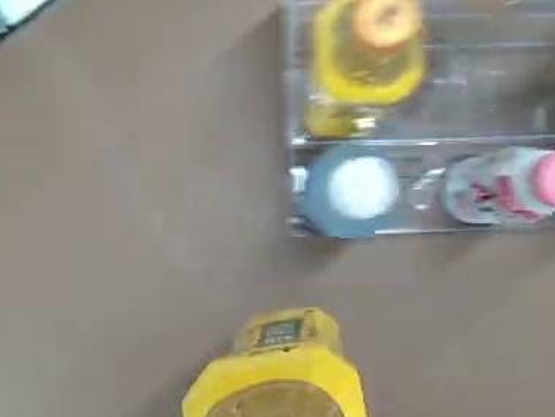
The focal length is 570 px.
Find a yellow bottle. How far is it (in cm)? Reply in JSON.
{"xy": [368, 34], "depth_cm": 27.4}
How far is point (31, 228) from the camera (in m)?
0.58
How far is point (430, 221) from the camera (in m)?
0.59
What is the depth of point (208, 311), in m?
0.59
